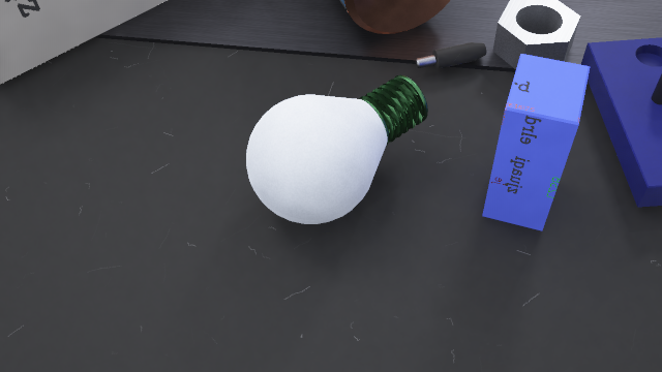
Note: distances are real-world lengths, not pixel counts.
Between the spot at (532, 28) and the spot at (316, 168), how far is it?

18.1 cm

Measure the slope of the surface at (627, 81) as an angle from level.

0 deg

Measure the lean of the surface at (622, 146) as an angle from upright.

0 deg

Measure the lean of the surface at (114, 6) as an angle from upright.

0 deg

